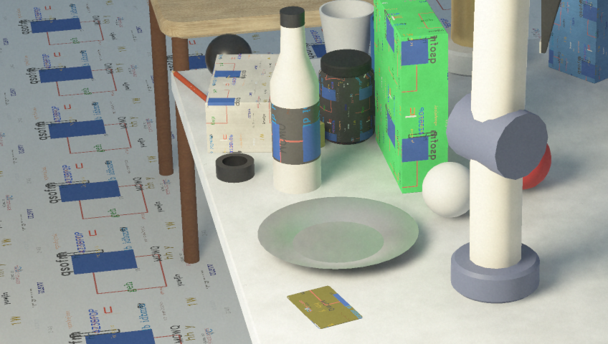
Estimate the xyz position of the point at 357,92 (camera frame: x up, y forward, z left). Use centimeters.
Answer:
(10.2, 275.0, -6.9)

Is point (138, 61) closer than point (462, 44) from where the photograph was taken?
No

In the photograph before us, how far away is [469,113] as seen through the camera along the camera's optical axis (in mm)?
2334

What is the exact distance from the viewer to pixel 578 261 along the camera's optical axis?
8.101ft

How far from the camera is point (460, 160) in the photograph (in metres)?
2.73

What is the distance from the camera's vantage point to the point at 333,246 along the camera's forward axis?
2513 mm

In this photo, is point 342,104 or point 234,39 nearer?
point 342,104

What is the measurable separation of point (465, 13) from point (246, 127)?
40.2 cm

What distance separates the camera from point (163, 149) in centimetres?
414.3

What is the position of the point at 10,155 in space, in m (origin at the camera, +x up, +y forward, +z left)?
(0.032, 4.272, 0.585)

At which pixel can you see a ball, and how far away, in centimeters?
[447,189], 254.3 centimeters

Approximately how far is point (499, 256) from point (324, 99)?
47.2 cm

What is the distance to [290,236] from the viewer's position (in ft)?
8.32

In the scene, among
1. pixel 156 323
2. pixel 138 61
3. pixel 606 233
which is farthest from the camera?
pixel 138 61

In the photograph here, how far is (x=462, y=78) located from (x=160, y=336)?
0.87m

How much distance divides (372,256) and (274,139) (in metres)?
0.24

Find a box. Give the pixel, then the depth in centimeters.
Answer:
(240, 104), 274.0 centimeters

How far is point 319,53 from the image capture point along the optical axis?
4.72 metres

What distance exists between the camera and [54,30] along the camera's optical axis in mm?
4896
